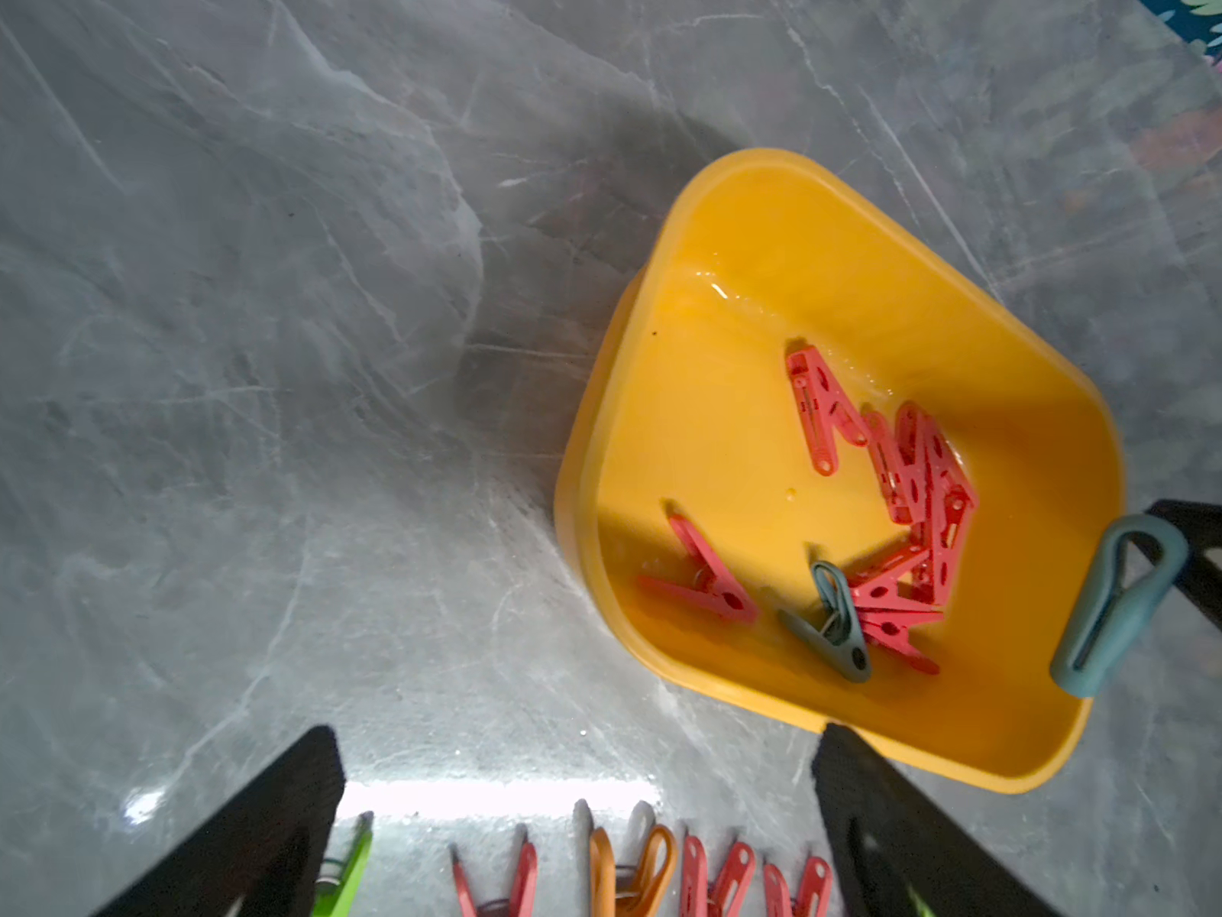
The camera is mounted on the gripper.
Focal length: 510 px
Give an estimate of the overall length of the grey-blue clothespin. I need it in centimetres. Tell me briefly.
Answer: It comes to about 5.5 cm.
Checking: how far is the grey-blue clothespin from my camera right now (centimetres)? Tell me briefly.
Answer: Estimated at 14.7 cm.
